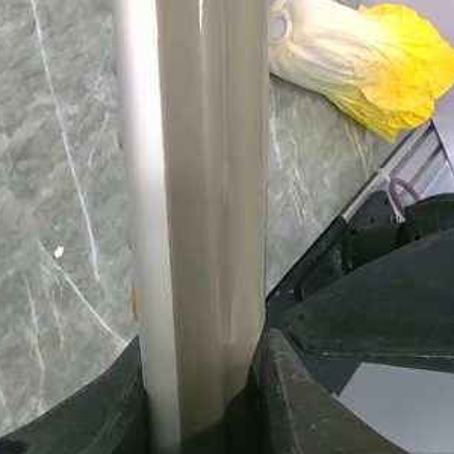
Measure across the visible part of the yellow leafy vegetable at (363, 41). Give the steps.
Real size ≈ 10.2 cm
Opposite edges: (330, 99), (385, 5)
Apparent size = √((385 - 330)² + (99 - 5)²) = 109 px
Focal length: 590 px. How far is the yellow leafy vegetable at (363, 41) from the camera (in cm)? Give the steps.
Distance = focal length · real size / apparent size = 590 · 10.2 / 109 = 55.2 cm
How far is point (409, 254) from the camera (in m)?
0.16
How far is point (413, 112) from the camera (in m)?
0.59
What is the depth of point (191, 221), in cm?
8.7
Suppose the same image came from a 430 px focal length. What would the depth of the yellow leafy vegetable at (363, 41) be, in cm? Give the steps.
Distance = focal length · real size / apparent size = 430 · 10.2 / 109 = 40.2 cm
